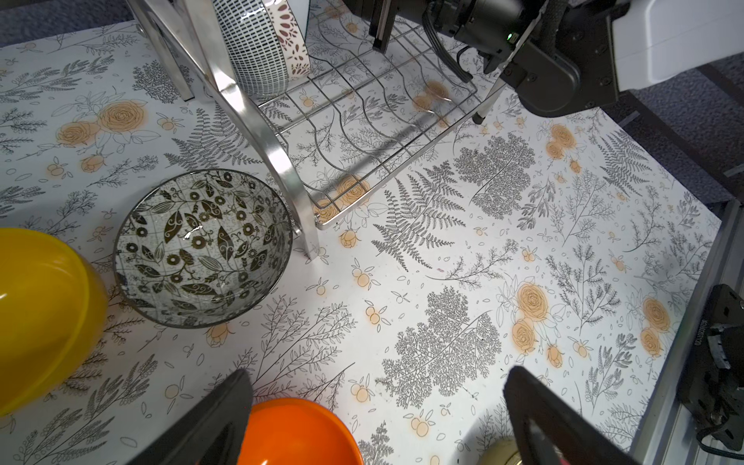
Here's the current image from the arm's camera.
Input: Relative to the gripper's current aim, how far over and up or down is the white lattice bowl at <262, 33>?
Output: 9.0 centimeters to the left, 12.5 centimeters up
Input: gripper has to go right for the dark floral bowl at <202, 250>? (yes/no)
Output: no
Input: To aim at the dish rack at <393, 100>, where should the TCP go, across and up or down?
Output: 2.6 centimeters to the right, 7.4 centimeters up
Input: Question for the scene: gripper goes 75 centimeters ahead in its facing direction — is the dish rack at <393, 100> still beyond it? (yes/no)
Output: no
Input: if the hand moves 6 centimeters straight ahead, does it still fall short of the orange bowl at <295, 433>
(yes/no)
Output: no
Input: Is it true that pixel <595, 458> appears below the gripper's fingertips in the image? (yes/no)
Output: yes
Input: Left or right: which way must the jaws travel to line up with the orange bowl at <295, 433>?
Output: left
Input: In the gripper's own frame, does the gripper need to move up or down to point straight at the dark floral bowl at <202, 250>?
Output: down
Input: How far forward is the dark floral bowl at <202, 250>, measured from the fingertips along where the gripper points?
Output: ~14.2 centimeters
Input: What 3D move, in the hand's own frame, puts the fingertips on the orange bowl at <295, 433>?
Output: 6.0 centimeters to the left, 12.8 centimeters down, 4.9 centimeters forward
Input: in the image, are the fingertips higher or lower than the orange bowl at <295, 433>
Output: higher
